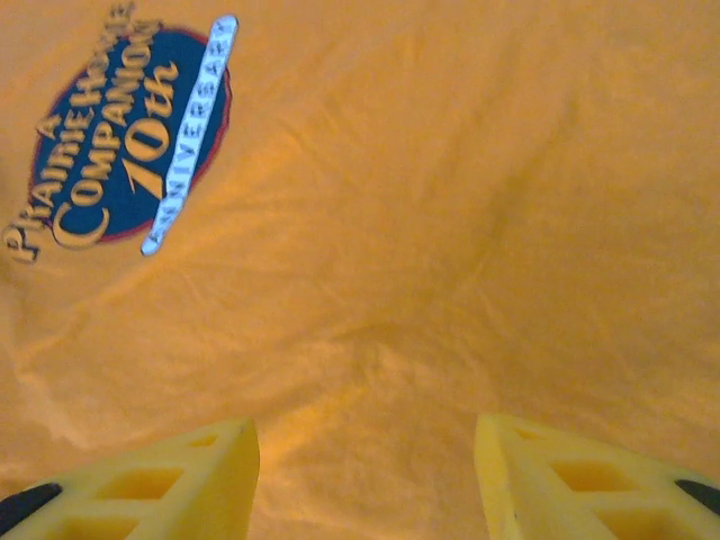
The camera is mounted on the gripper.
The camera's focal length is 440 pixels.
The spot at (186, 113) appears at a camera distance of 0.28 meters.
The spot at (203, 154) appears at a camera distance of 0.26 meters.
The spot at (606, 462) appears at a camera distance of 0.07 meters.
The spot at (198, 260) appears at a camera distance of 0.24 meters.
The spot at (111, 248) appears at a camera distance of 0.26 meters.
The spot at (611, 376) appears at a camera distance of 0.17 meters.
